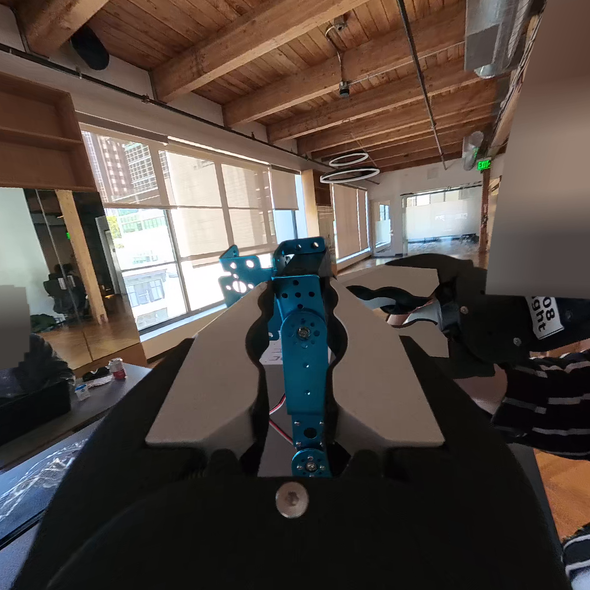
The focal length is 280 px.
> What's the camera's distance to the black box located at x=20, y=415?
1.189 m
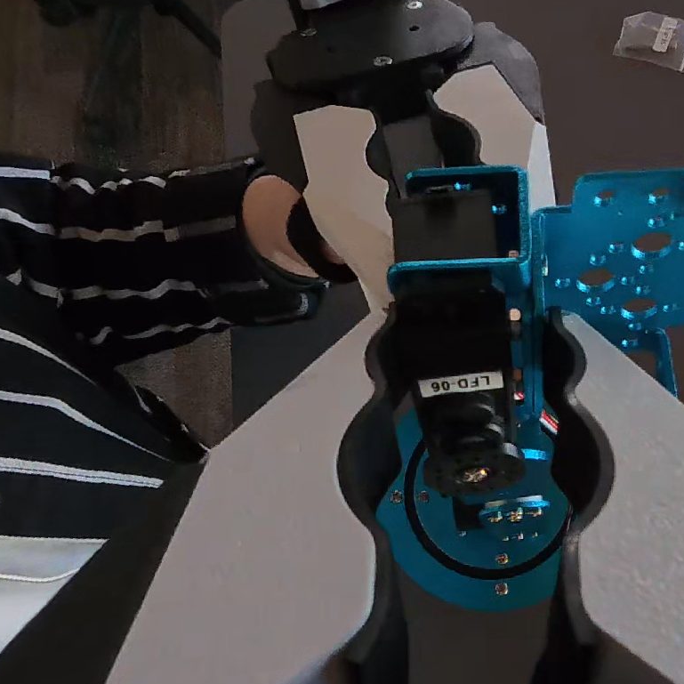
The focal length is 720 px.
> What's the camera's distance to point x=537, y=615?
0.399 m
